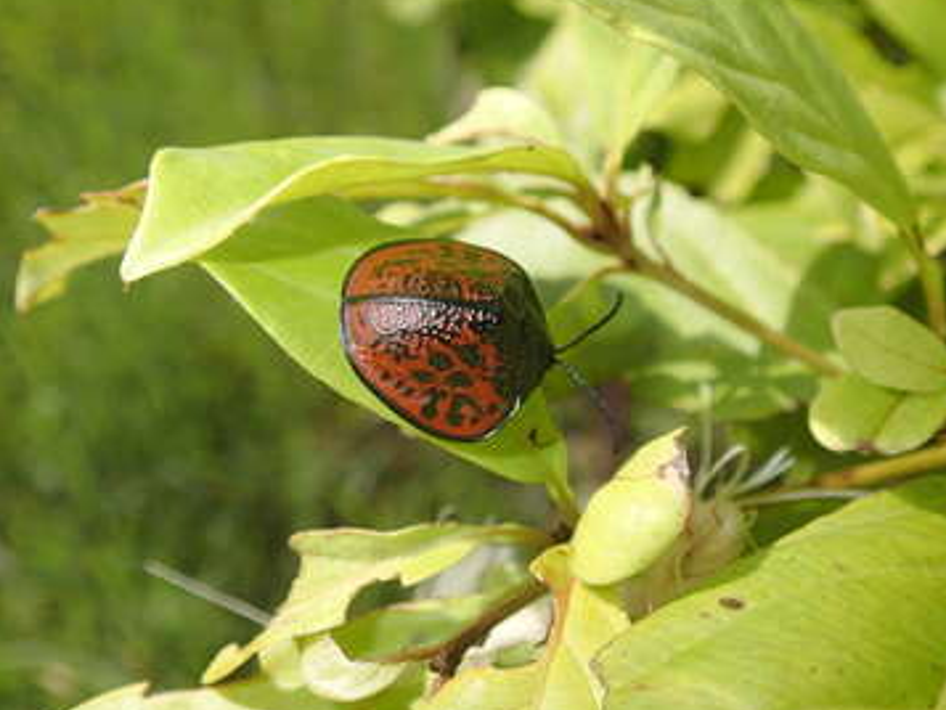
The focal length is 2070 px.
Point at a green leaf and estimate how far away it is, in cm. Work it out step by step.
Position in the image: (292, 176)
Opposite edges: (144, 213), (573, 160)
Span in pixels = √((573 - 144)² + (213 - 160)²) = 432 px
True span ≈ 2.2 cm
Distance from the camera = focal length · true span / span in pixels = 2070 · 2.2 / 432 = 10.5 cm
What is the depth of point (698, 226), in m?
0.148
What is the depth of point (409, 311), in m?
0.119
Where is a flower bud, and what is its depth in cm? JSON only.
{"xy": [634, 515], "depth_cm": 10.9}
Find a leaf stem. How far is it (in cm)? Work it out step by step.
Position in the image: (735, 316)
Opposite edges: (634, 258), (838, 374)
Span in pixels = √((838 - 634)² + (374 - 258)²) = 235 px
True span ≈ 1.5 cm
Distance from the camera = focal length · true span / span in pixels = 2070 · 1.5 / 235 = 13.2 cm
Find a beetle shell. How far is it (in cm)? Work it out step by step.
Position in the image: (446, 335)
Opposite edges: (353, 266), (528, 393)
Span in pixels = √((528 - 353)² + (393 - 266)²) = 216 px
True span ≈ 1.3 cm
Distance from the camera = focal length · true span / span in pixels = 2070 · 1.3 / 216 = 12.5 cm
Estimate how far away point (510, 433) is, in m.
0.122
